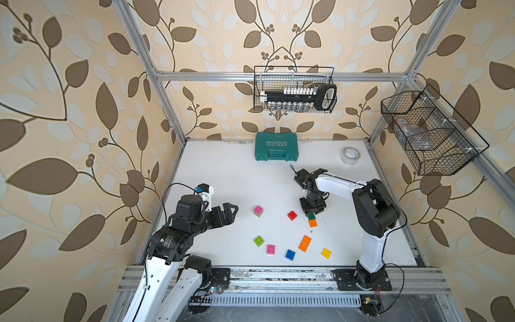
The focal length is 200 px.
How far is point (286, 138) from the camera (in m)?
1.19
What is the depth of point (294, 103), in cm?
87.5
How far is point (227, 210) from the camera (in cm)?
62.7
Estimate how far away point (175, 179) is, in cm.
106.4
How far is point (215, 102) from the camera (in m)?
1.06
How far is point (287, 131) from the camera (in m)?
1.21
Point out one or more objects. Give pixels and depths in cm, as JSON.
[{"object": "red lego brick", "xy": [292, 215], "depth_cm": 90.4}, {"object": "clear tape roll", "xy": [349, 155], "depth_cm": 114.3}, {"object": "long orange lego brick", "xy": [304, 245], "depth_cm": 83.2}, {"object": "pink lego brick", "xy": [271, 249], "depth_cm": 81.5}, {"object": "lime green lego brick", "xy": [258, 241], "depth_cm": 83.7}, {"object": "green plastic tool case", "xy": [269, 146], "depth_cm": 114.1}]
